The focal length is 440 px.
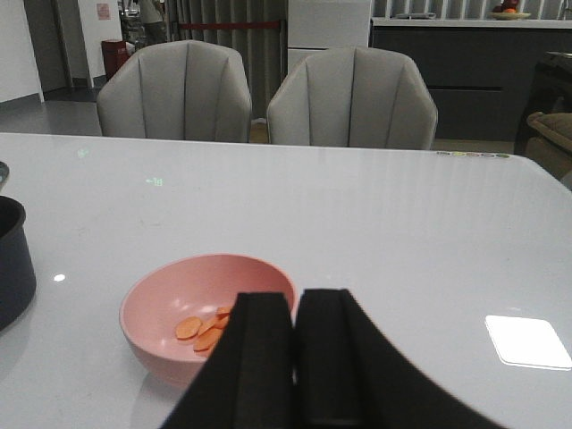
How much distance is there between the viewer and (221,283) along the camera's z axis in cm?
39.5

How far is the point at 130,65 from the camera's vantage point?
4.207ft

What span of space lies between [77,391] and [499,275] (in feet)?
1.350

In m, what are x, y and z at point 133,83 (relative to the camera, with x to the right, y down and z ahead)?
(-0.454, -0.354, 1.281)

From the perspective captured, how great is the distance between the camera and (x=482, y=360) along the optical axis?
35.9cm

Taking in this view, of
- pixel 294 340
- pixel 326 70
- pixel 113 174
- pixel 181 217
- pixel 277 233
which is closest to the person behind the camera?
pixel 294 340

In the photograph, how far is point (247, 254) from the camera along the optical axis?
1.675ft

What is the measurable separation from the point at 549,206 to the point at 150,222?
1.832 feet

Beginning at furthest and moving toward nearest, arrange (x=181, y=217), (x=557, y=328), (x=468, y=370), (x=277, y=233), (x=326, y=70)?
(x=326, y=70), (x=181, y=217), (x=277, y=233), (x=557, y=328), (x=468, y=370)

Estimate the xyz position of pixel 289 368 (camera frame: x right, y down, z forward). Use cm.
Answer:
(0.0, 3.2, 8.5)

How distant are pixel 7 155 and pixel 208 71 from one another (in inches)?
24.14

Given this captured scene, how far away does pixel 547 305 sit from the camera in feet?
1.398

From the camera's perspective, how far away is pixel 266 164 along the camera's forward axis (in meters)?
0.796

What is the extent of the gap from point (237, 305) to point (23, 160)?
858 mm

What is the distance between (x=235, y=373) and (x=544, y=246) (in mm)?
549

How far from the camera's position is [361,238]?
1.782ft

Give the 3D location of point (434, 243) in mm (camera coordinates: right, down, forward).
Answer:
(176, 46, 532)

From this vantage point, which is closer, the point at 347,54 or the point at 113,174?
the point at 113,174

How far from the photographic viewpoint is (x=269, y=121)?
117.7cm

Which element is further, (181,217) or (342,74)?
(342,74)

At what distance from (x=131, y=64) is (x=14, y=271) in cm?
103.4

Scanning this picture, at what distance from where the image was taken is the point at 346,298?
0.108m

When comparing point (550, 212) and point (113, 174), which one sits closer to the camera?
point (550, 212)
